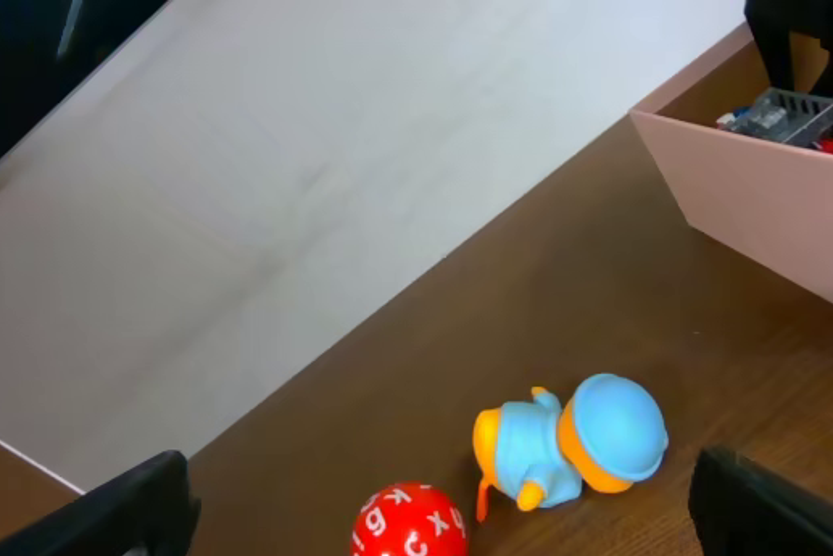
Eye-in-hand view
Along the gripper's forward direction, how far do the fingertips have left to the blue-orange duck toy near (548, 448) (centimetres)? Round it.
14 centimetres

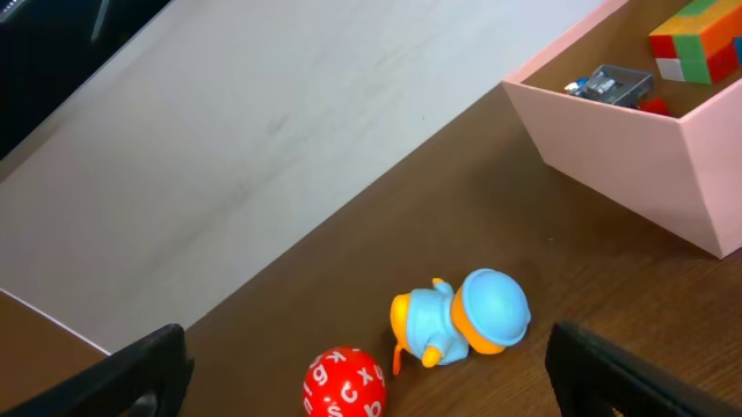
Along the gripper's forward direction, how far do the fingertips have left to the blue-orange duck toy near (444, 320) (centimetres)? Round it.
14 centimetres

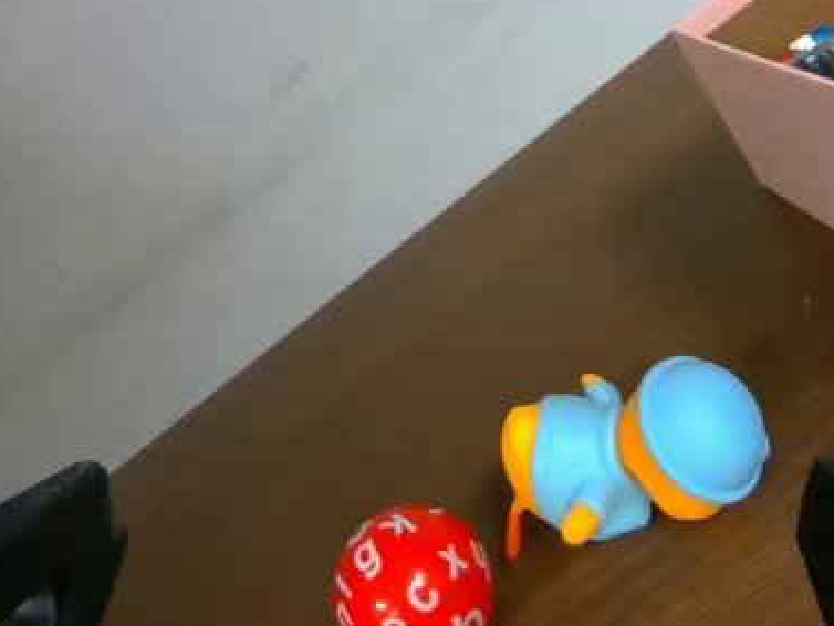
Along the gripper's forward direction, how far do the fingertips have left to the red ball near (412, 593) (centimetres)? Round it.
11 centimetres

